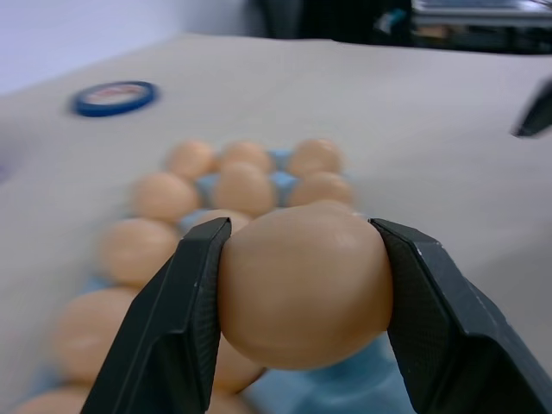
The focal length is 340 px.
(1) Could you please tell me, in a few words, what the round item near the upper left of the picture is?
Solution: A roll of blue tape.
(2) the spot at x=253, y=191 or the spot at x=304, y=257 nearer to camera
Solution: spot at x=304, y=257
(3) Given the spot at x=246, y=176 and the egg at x=304, y=283, return the one farther from the camera.
Solution: spot at x=246, y=176
(4) The spot at x=235, y=282 is how far from the camera, in cm? Round it.
Solution: 8
(5) Checking: how far is the spot at x=290, y=358 from my camera right now, in cm? Round it.
Solution: 8
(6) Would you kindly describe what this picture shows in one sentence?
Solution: A dark gripper holds a pale orange egg above a light-coloured table, with more eggs in a blue tray behind it and a blue roll of tape further back.
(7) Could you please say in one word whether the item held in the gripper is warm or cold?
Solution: Unknown
